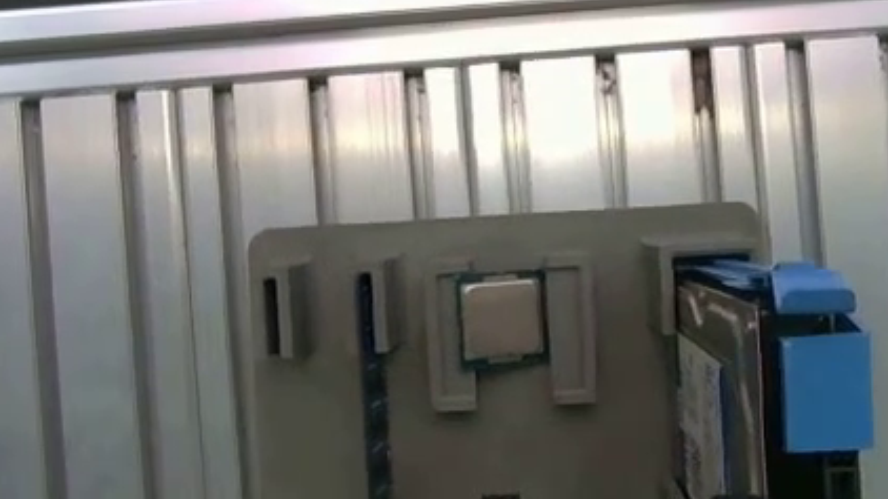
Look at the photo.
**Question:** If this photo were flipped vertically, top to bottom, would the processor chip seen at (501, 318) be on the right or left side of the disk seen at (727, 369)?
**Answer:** Left.

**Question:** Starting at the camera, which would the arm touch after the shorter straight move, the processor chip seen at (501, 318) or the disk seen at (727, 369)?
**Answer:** The disk.

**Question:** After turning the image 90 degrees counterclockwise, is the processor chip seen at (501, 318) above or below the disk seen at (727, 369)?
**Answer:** Below.

